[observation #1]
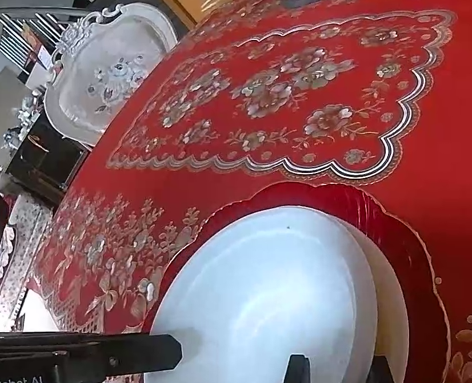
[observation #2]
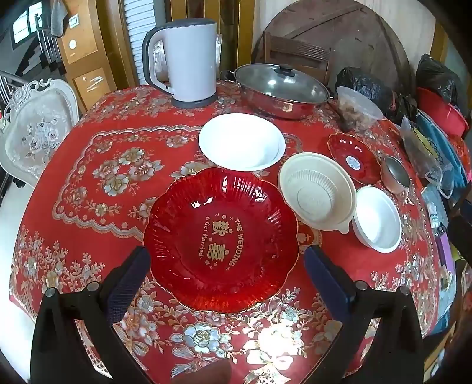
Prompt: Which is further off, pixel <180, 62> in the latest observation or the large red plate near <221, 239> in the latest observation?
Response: pixel <180, 62> in the latest observation

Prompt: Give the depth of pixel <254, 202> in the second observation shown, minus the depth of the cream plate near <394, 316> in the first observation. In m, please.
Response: 0.155

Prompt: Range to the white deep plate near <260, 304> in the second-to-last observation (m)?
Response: 0.173

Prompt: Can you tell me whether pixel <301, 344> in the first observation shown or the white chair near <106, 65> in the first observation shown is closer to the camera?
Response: pixel <301, 344> in the first observation shown

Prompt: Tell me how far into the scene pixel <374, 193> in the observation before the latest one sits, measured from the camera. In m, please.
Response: 0.235

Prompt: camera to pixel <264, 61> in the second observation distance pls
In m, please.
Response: 0.729

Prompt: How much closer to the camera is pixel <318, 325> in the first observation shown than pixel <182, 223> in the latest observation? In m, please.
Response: 0.123

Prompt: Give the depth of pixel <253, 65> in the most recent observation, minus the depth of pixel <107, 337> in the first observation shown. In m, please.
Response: 0.290

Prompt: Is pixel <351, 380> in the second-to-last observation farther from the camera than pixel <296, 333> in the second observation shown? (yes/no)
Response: no

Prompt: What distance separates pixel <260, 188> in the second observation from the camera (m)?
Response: 0.265

